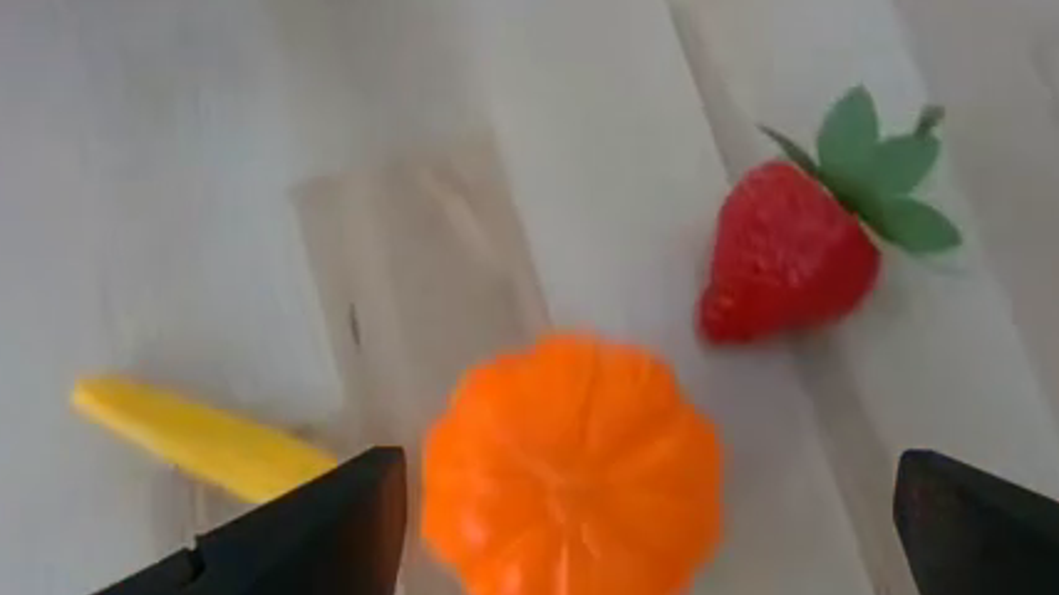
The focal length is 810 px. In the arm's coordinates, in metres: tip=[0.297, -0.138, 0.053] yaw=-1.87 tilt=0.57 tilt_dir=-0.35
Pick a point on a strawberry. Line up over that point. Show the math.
Strawberry: at (792, 273)
Where the gripper would land: (645, 487)
Gap right in the image ≈ 0.027 m
Gap up in the image ≈ 0.037 m
Image right, in the arm's axes = (cos(yaw), sin(yaw)) = (cos(-1.87), sin(-1.87)) = (-0.295, -0.956)
Image up, in the arm's axes = (-sin(yaw), cos(yaw)) = (0.956, -0.295)
Move = gap right × image right + gap up × image up = 0.027 × (-0.295, -0.956) + 0.037 × (0.956, -0.295) = (0.027, -0.037) m
New position = tip + move = (0.297, -0.138) + (0.027, -0.037) = (0.324, -0.175) m
Distance to move = √(0.027² + (-0.037)²) = 0.046 m
Already lined up (within 0.02 m)? 0.046 ≥ 0.02, so no
